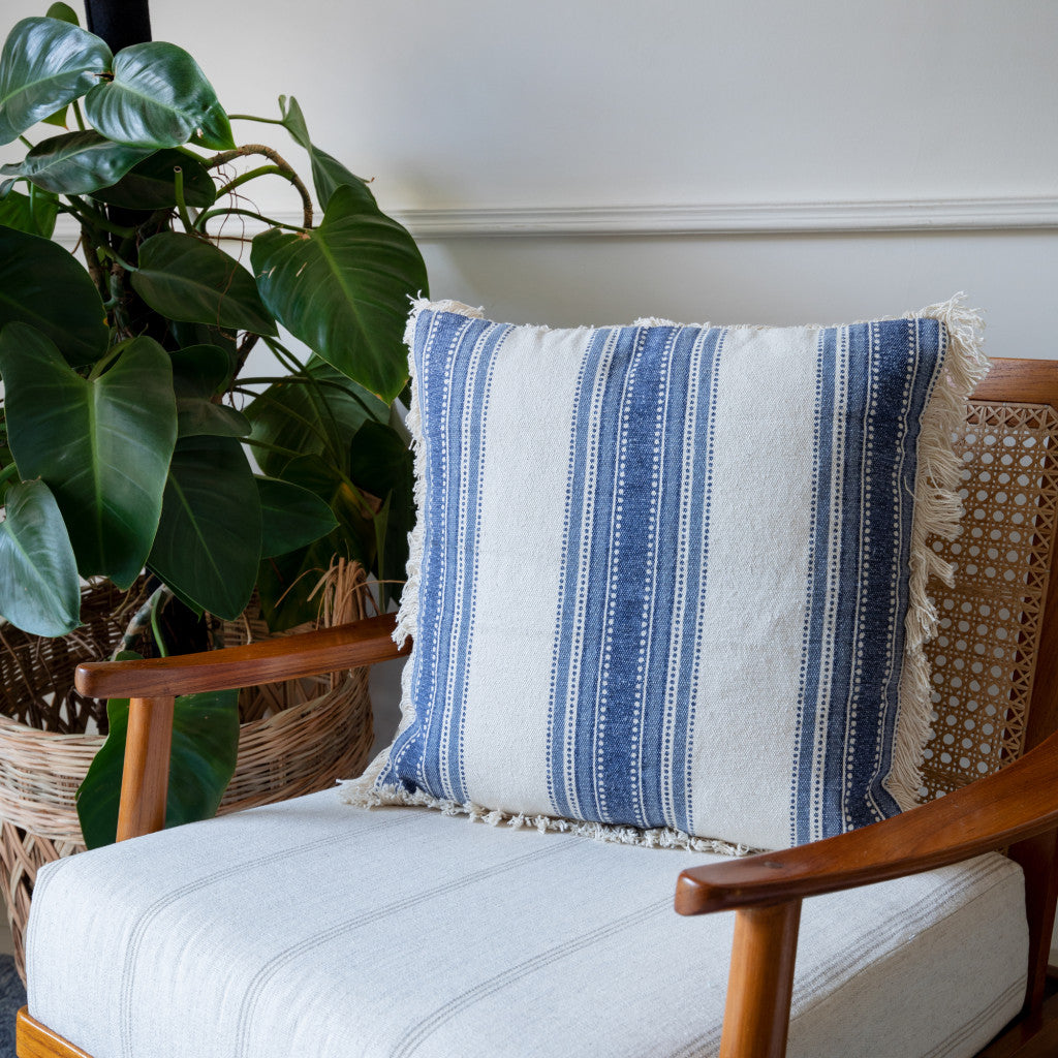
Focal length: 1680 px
I need to know which of the throw pillow near (x=677, y=574) and the large green leaf near (x=346, y=290) is farther from the camera.
Answer:
large green leaf
I need to know which of the spot at pixel (x=849, y=776) and the spot at pixel (x=974, y=20) is farther from the camera.
Answer:
spot at pixel (x=974, y=20)
What distance is the spot at pixel (x=810, y=818) from the camera at? I need it in feet. Roughly is fine.
Answer:
4
Range to the spot at pixel (x=191, y=744)? I need it in feet. Roughly is fine.
Answer:
5
Could you tell me how far apart the large green leaf near (x=346, y=290) and the spot at pixel (x=974, y=20) really are? I need it in feet. Roughly is fine.
Answer:
2
